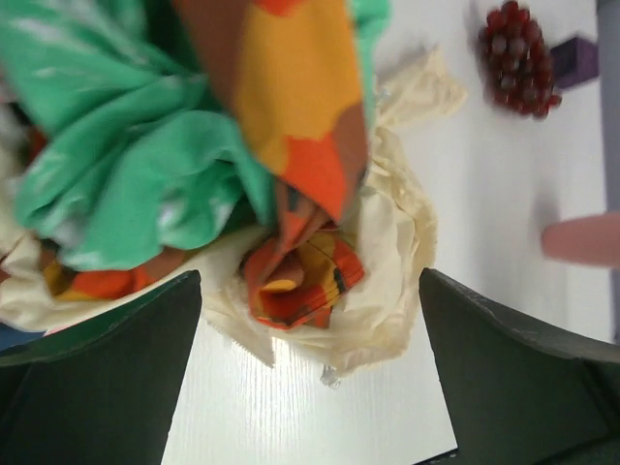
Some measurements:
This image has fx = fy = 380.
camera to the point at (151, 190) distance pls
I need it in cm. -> 18.1 centimeters
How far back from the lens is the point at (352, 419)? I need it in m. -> 0.388 meters
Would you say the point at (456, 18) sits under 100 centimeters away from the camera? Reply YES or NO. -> YES
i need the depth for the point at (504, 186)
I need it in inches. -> 20.6 inches
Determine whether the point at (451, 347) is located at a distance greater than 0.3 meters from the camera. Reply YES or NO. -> NO
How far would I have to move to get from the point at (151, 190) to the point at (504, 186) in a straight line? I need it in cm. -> 48.5 centimeters
